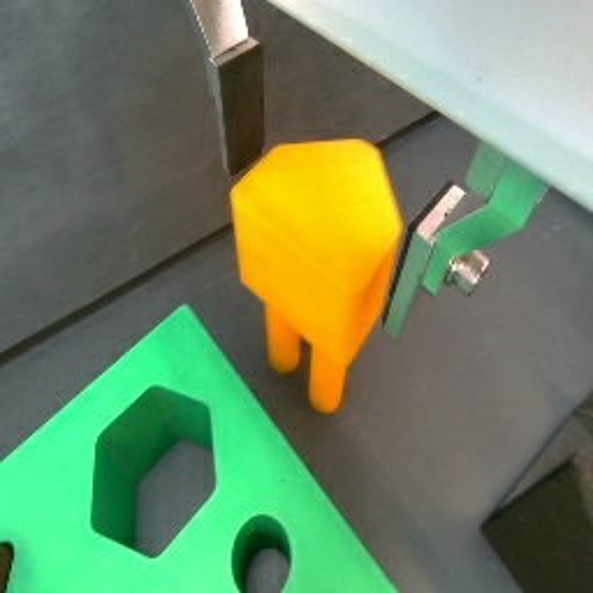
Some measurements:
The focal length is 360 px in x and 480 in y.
What depth does the camera see the point at x=202, y=531 at?
135 mm.

If I'm looking through this camera, how far away is the point at x=151, y=408?
171 mm.

Need depth of the point at x=61, y=170 from the camera.
224 mm.

